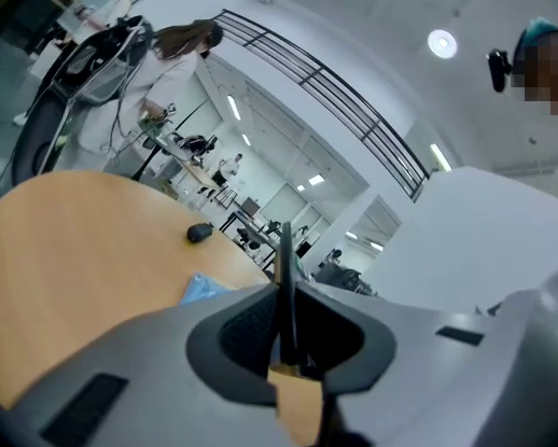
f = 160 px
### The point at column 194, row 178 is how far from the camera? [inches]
106.2

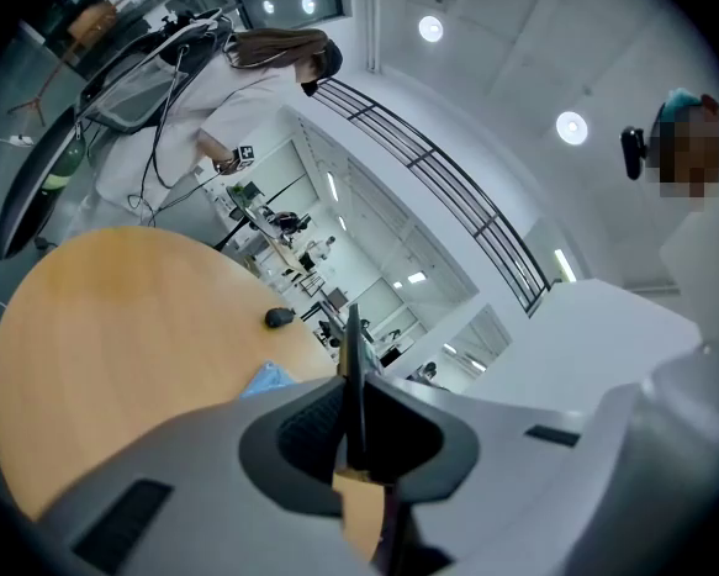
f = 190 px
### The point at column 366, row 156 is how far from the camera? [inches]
95.8

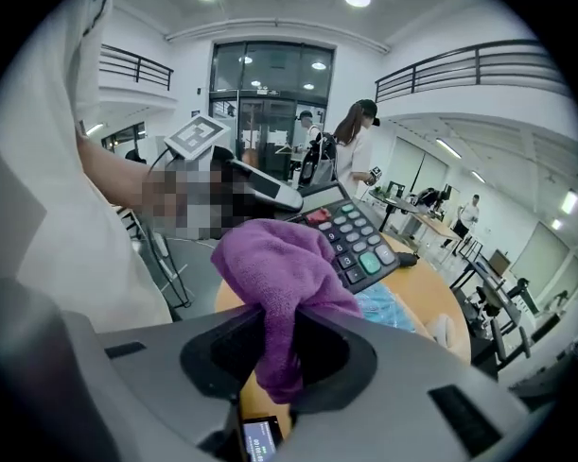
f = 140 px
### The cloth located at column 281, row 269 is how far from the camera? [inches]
3.9

